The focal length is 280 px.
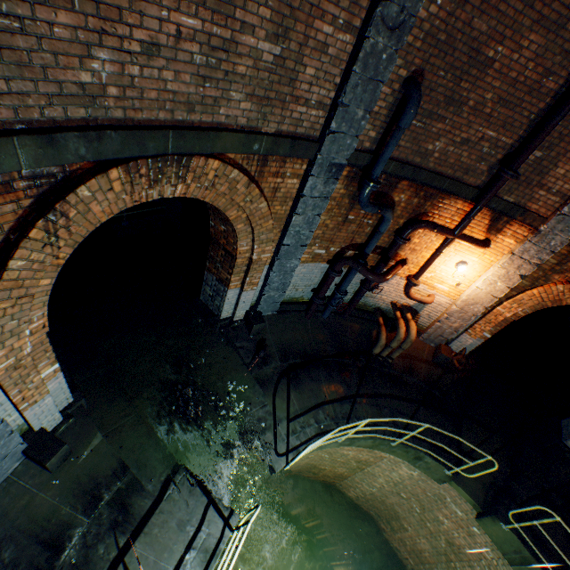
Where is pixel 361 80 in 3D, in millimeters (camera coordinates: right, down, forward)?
(1080, -2900, 4043)

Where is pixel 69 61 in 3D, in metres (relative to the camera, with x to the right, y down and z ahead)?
(-1.69, -1.76, 2.24)

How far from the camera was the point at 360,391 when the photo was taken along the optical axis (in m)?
7.51

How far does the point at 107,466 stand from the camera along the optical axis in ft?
15.5

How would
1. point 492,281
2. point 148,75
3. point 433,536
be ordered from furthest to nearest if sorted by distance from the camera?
1. point 433,536
2. point 492,281
3. point 148,75

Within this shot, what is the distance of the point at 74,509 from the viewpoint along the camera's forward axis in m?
4.27

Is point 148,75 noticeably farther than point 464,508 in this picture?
No

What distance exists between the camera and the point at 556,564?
6066 mm

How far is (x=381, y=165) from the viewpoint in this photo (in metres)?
5.01

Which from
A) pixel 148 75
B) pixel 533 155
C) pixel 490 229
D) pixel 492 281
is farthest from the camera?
pixel 492 281

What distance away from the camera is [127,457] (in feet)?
16.5

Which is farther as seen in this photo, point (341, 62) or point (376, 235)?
point (376, 235)

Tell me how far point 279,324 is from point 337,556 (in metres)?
12.0

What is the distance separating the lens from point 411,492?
8375 millimetres

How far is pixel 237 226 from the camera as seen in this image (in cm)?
518

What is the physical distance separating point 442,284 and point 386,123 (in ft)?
15.7

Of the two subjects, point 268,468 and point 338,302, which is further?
point 338,302

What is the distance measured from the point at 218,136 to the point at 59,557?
607cm

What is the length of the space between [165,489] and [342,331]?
221 inches

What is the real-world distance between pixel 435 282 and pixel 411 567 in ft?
30.3

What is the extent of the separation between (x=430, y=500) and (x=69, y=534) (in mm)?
8594

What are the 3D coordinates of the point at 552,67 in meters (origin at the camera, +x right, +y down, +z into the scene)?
(4.37, -3.56, 4.66)

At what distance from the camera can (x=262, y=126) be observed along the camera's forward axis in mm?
4023
